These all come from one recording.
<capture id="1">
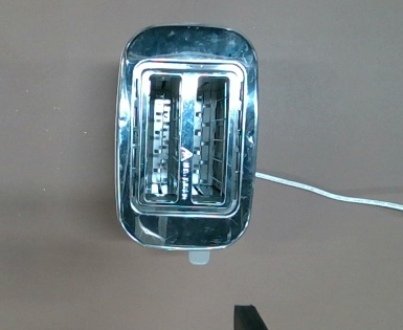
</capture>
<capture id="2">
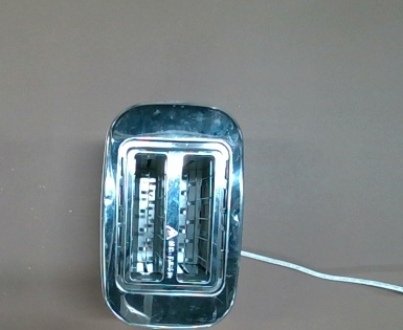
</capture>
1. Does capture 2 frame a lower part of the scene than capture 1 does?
no
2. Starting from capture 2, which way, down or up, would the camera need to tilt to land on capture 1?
down
